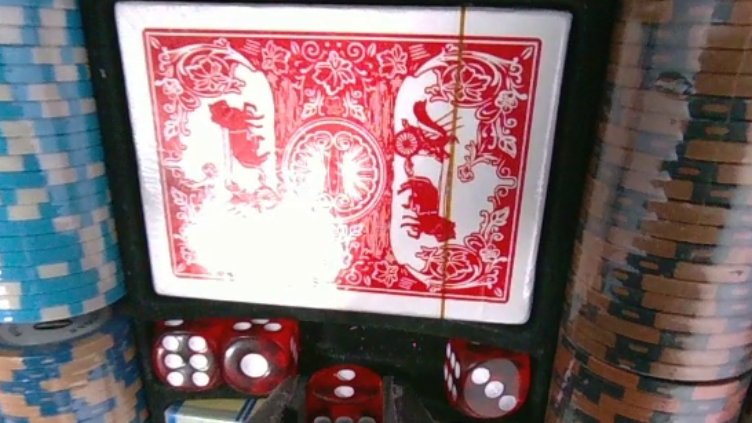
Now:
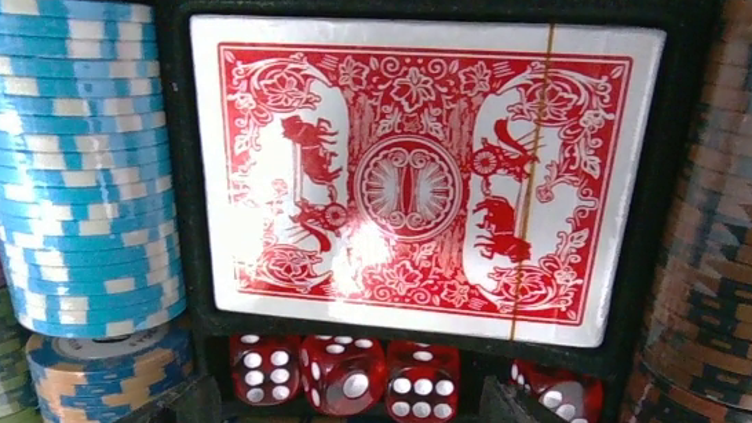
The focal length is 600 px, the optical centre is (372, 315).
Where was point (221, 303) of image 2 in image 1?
[159, 288]
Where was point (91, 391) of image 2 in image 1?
[29, 377]
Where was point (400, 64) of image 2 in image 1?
[319, 48]
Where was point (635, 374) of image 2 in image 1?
[560, 348]
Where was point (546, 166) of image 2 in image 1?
[465, 146]
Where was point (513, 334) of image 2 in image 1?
[443, 312]
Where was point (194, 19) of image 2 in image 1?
[119, 6]
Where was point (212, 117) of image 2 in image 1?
[141, 103]
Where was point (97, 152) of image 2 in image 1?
[22, 137]
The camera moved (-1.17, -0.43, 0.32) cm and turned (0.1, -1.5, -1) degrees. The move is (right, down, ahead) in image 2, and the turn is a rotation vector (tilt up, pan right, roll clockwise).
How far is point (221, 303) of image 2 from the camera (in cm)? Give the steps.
Same point in image 1: (159, 288)
Lens distortion: small
With the camera's turn undone = (159, 288) rotated by (-0.1, 1.5, 1) degrees = (177, 286)
Parallax in x = 177 - 221 = -44 px
Pixels from centre = 177 - 372 = -195 px
Depth = (focal length * move right - pixels from centre * move ahead) / parallax = (600 * (-1.17) - (-195) * 0.32) / (-44) = (-702 - (-62.4)) / (-44) = -639.6 / (-44) = 14.5 cm
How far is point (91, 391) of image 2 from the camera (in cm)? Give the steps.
Same point in image 1: (29, 377)
Lens distortion: small
With the camera's turn undone = (29, 377) rotated by (-0.1, 1.5, 1) degrees = (48, 371)
Parallax in x = 48 - 91 = -43 px
Pixels from centre = 48 - 372 = -324 px
Depth = (focal length * move right - pixels from centre * move ahead) / parallax = (600 * (-1.17) - (-324) * 0.32) / (-43) = (-702 - (-103.68)) / (-43) = -598.32 / (-43) = 13.9 cm
